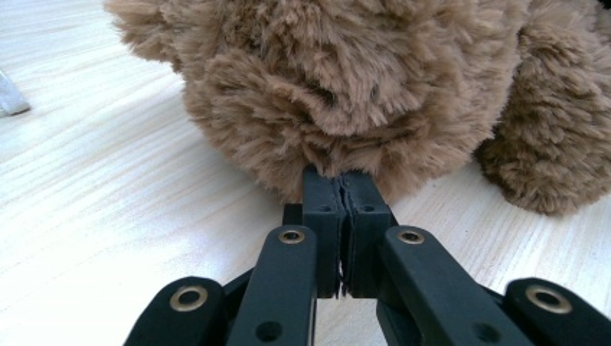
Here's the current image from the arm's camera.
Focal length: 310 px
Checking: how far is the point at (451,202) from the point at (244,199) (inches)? 4.2
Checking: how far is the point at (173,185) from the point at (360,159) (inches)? 4.0
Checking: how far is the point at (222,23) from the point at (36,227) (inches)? 4.8
